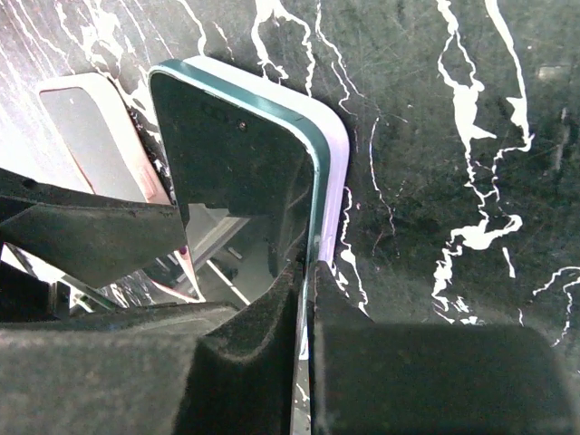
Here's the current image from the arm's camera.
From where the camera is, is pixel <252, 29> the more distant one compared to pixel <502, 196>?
Yes
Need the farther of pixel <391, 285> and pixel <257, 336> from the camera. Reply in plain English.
It would be pixel <391, 285>.
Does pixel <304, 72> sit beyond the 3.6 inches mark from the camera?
Yes
